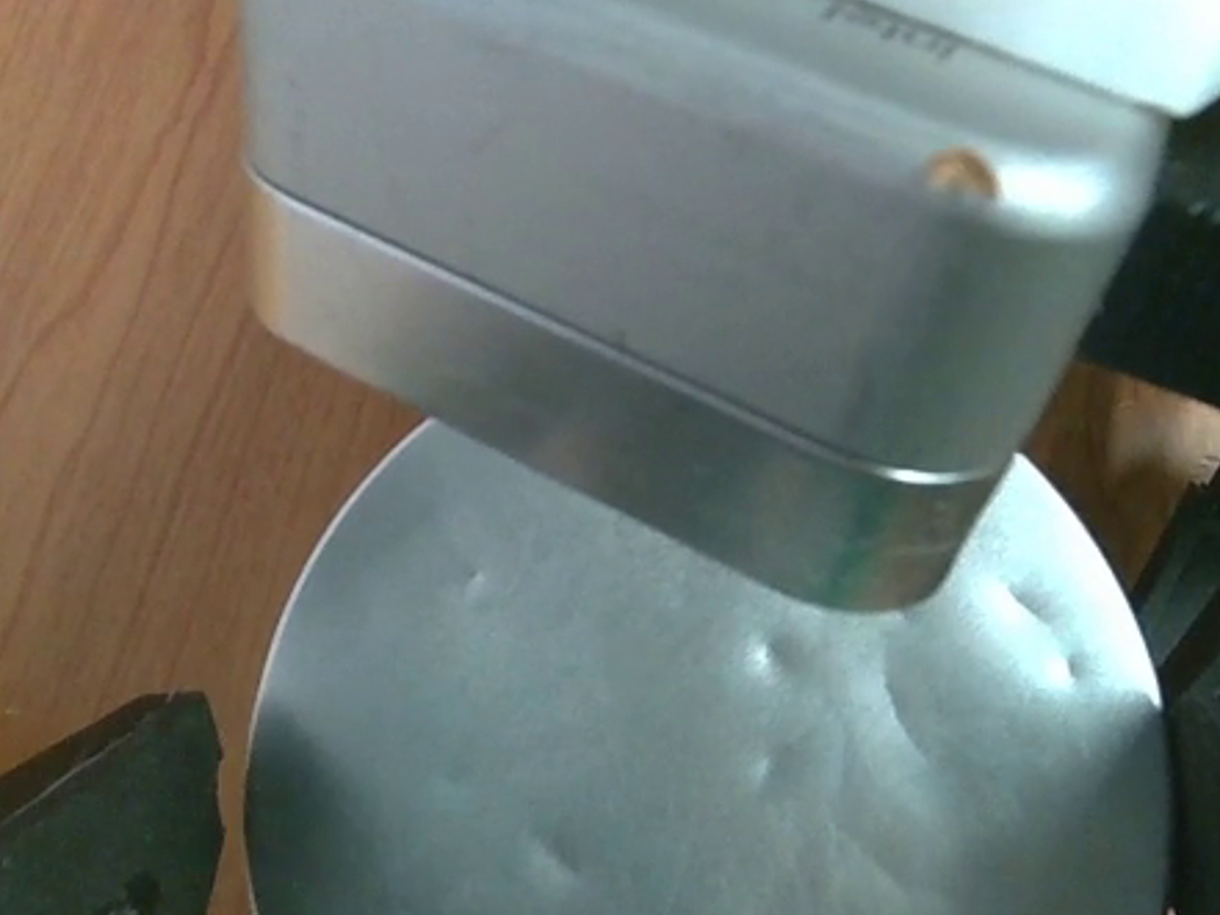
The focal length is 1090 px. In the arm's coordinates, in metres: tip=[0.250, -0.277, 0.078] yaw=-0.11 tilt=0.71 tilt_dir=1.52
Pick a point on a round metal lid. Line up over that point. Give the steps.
Round metal lid: at (585, 783)
Spot straight below the gripper: (689, 765)
Gap right in the picture ≈ -0.009 m
Gap up in the picture ≈ -0.002 m
Picture right, in the arm's axes = (cos(yaw), sin(yaw)) = (cos(-0.11), sin(-0.11)) = (0.994, -0.110)
Picture up, in the arm's axes = (-sin(yaw), cos(yaw)) = (0.110, 0.994)
Move = gap right × picture right + gap up × picture up = -0.009 × (0.994, -0.110) + (-0.002) × (0.110, 0.994) = (-0.009, -0.001) m
New position = tip + move = (0.250, -0.277) + (-0.009, -0.001) = (0.241, -0.278) m
Distance to move = √((-0.009)² + (-0.001)²) = 0.009 m
Lined up before the move (within 0.02 m)? 0.009 < 0.02, so yes
